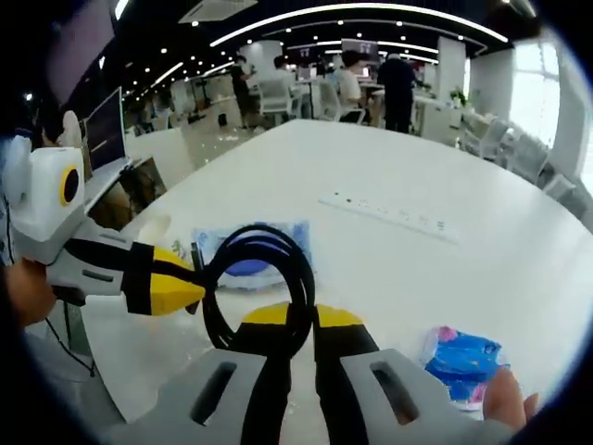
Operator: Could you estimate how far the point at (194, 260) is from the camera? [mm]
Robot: Approx. 145 millimeters
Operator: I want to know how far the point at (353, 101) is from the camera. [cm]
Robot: Approx. 197.2 centimeters
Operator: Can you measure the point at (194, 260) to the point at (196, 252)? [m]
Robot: Approx. 0.008 meters
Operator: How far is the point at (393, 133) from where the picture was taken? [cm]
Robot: Approx. 72.7 centimeters
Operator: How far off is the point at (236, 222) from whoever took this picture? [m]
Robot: Approx. 0.370 meters
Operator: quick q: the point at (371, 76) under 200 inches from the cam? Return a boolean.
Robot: True
